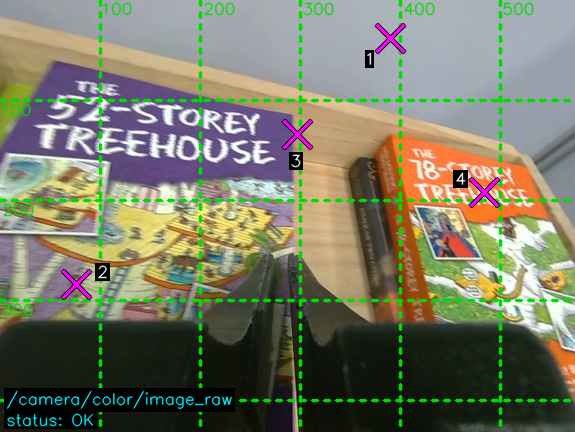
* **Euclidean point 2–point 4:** 10.2in
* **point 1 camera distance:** 17.0in
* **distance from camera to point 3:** 9.8in
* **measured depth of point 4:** 10.1in
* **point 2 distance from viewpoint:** 4.9in
